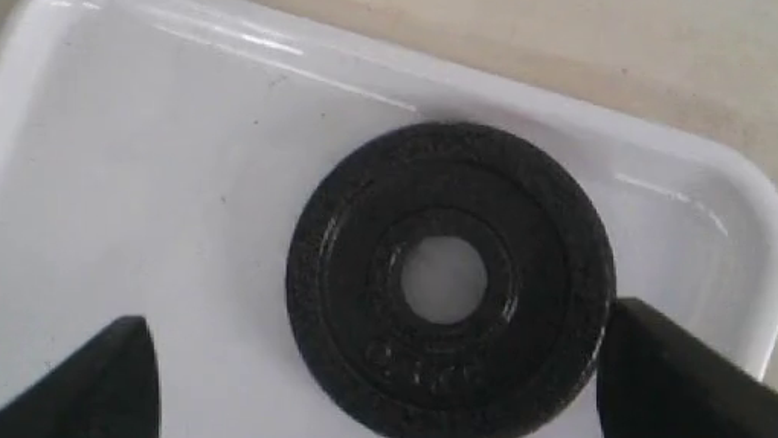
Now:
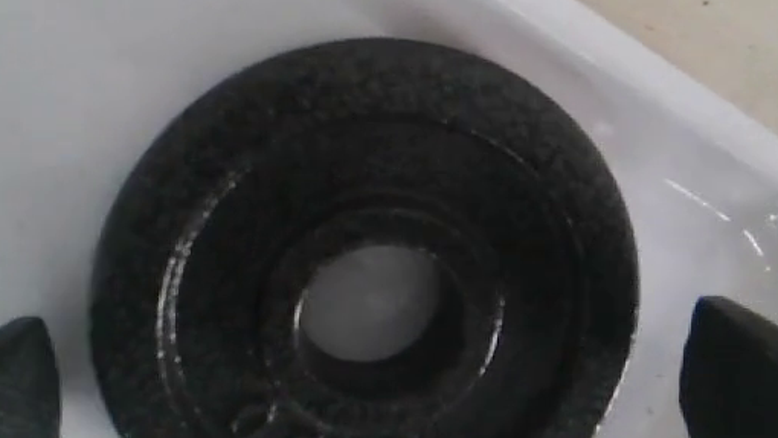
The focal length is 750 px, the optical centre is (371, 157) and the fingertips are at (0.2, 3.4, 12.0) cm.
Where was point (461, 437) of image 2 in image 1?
[507, 355]
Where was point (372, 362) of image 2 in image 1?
[450, 321]
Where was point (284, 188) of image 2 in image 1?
[373, 203]
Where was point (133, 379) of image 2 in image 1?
[306, 323]
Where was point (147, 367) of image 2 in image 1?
[313, 316]
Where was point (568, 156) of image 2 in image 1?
[536, 169]
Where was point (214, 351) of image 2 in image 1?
[351, 309]
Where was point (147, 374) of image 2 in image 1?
[313, 320]
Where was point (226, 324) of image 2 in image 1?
[355, 292]
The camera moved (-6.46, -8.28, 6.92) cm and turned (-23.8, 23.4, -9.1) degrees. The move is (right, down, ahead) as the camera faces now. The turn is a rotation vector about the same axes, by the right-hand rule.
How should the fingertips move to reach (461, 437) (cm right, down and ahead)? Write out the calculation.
Match in image 1: (507, 355)
Lens distortion: small
With the camera's turn undone = (507, 355) rotated by (23.8, -23.4, 9.1) degrees = (185, 29)
Shift in y = 29 - 437 = -408 px
Pixels from centre = 29 - 157 = -128 px
Depth = (focal length × move down - pixels from centre × move ahead) / shift = (750 × (-8.28) - (-128) × 6.92) / (-408) = (-6210 - (-885.76)) / (-408) = -5324.24 / (-408) = 13.0 cm
Right of the camera = (x - centre x) × depth / focal length = (461 - 371) × 13.0 / 750 = 1.6 cm
Down from the camera = (y - centre y) × depth / focal length = (437 - 157) × 13.0 / 750 = 4.9 cm
Offset = (right, down, depth) - fingertips = (1.6, 4.9, 13.0) - (0.2, 3.4, 12.0) = (1.4, 1.5, 1.0) cm
Between the fingers? maybe
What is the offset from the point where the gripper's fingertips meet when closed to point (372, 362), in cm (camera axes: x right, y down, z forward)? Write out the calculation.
Match in image 1: (450, 321)
Lens distortion: small
With the camera's turn undone = (450, 321) rotated by (23.8, -23.4, 9.1) degrees = (130, -13)
Shift in y = -13 - 362 = -375 px
Pixels from centre = -13 - 157 = -170 px
Depth = (focal length × move down - pixels from centre × move ahead) / shift = (750 × (-8.28) - (-170) × 6.92) / (-375) = (-6210 - (-1176.4)) / (-375) = -5033.6 / (-375) = 13.4 cm
Right of the camera = (x - centre x) × depth / focal length = (372 - 371) × 13.4 / 750 = 0.0 cm
Down from the camera = (y - centre y) × depth / focal length = (362 - 157) × 13.4 / 750 = 3.7 cm
Offset = (right, down, depth) - fingertips = (0.0, 3.7, 13.4) - (0.2, 3.4, 12.0) = (-0.2, 0.3, 1.4) cm
Between the fingers? maybe
